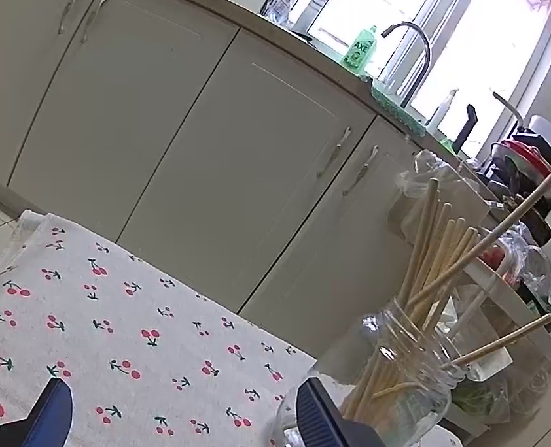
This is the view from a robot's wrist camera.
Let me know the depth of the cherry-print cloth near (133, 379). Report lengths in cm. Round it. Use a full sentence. The depth of the cherry-print cloth near (133, 379) is 20 cm.
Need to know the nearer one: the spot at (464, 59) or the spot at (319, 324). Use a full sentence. Comparing the spot at (464, 59) with the spot at (319, 324), the nearer to the camera is the spot at (319, 324).
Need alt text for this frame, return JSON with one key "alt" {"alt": "Tilted view of a kitchen with a clear jar of wooden sticks on a red-patterned white cloth, in front of grey cabinets and a sink area"}
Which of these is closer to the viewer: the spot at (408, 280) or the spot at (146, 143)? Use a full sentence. Depth-wise, of the spot at (408, 280) and the spot at (146, 143), the nearer is the spot at (408, 280).
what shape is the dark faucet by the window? curved, like a hook
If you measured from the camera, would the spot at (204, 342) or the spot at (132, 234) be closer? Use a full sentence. In this photo, of the spot at (204, 342) and the spot at (132, 234), the one closer to the camera is the spot at (204, 342).
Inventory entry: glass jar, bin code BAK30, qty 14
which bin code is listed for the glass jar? The glass jar's bin code is BAK30.
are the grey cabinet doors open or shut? shut
